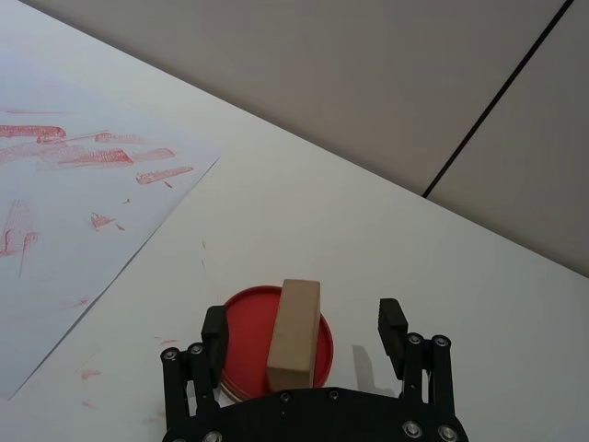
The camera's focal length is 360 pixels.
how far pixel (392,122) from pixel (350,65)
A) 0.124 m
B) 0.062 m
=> B) 0.062 m
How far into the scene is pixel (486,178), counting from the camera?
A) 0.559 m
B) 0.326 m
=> B) 0.326 m
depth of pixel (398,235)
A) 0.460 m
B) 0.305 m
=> B) 0.305 m
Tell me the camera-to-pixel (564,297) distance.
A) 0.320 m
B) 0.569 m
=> A) 0.320 m
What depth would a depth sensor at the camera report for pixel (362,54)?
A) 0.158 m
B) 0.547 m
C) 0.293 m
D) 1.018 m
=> C) 0.293 m
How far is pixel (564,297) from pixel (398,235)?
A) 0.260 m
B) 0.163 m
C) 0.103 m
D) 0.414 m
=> B) 0.163 m
